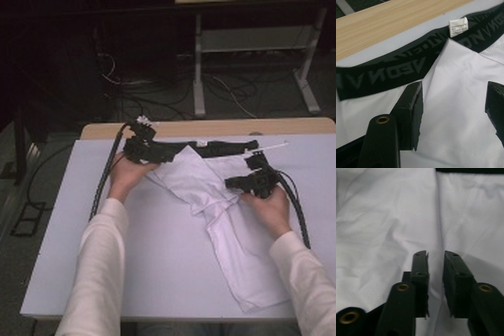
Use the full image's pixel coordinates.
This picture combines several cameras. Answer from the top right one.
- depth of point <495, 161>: 144 millimeters
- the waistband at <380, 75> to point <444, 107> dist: 82 millimeters
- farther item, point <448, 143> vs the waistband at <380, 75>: the waistband at <380, 75>
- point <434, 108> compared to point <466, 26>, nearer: point <434, 108>
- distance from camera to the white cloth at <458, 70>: 190 millimeters
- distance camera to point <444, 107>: 170 millimeters
